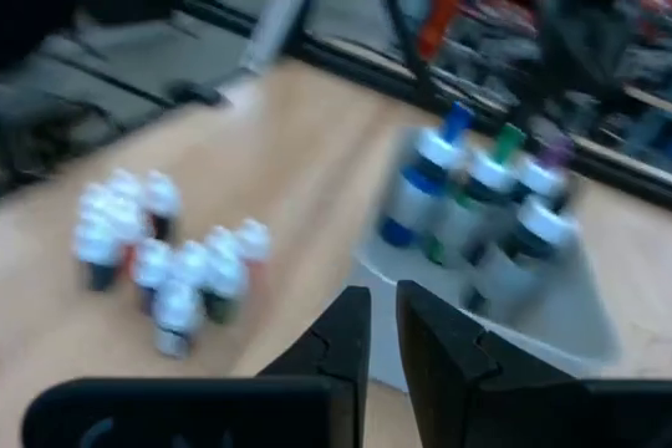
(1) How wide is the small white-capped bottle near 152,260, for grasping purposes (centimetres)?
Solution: 1.7 centimetres.
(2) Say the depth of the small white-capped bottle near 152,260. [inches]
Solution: 8.0 inches.
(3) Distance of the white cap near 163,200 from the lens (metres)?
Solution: 0.250 metres.
